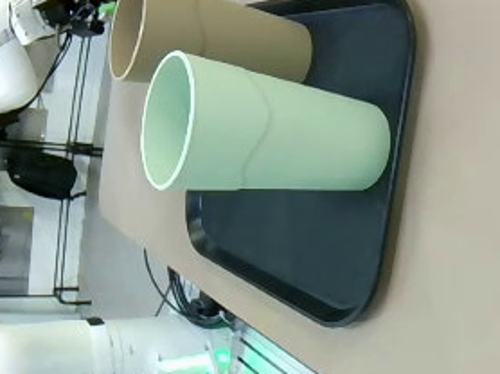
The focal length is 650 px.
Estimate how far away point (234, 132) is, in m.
0.38
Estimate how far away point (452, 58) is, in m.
0.42
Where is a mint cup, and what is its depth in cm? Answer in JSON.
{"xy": [225, 126], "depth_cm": 37.7}
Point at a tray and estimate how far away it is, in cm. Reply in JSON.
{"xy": [310, 247], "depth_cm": 54.5}
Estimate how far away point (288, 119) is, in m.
0.40
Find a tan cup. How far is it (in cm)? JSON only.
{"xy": [162, 17], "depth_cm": 45.9}
